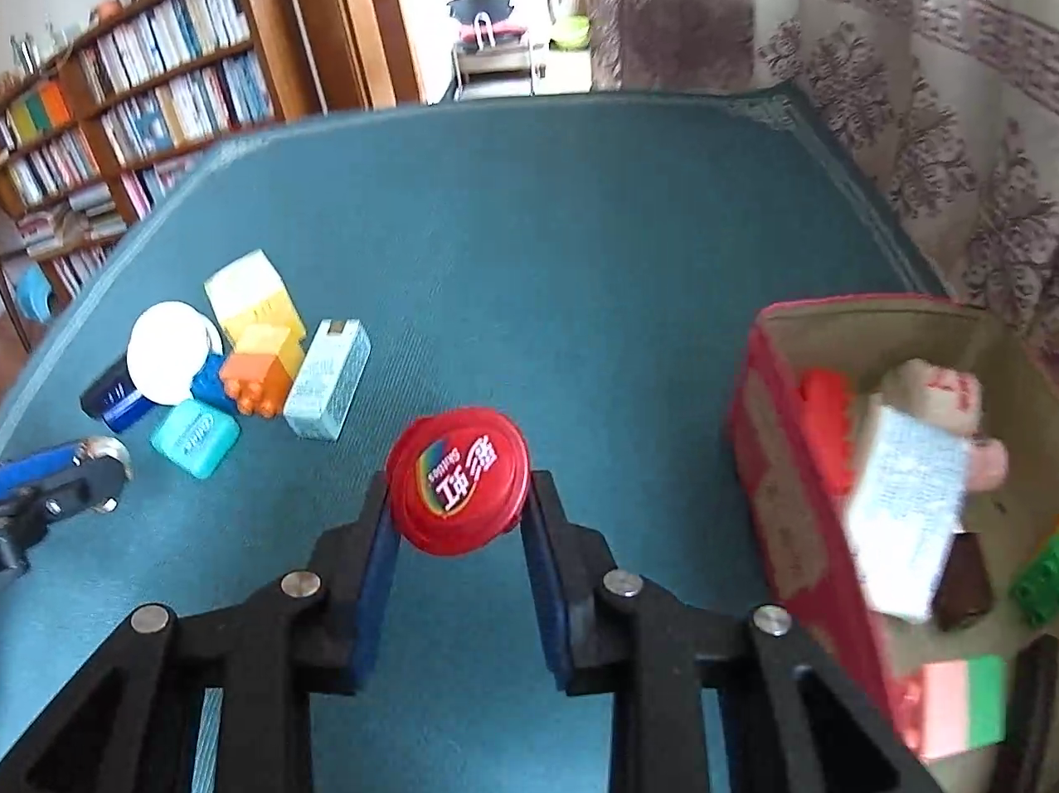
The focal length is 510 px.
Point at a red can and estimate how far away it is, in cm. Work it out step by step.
Position in the image: (457, 481)
Edges: (386, 497), (530, 468)
Size in pixels = sqrt((530 - 386)**2 + (497 - 468)**2) = 147 px
Physical size ~ 3.1 cm
Distance from the camera = focal length * physical size / size in pixels = 510 * 3.1 / 147 = 10.8 cm
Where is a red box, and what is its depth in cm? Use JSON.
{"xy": [771, 495], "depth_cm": 15.2}
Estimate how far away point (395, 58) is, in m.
2.204
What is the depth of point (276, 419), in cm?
26.8
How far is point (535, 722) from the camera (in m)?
0.147
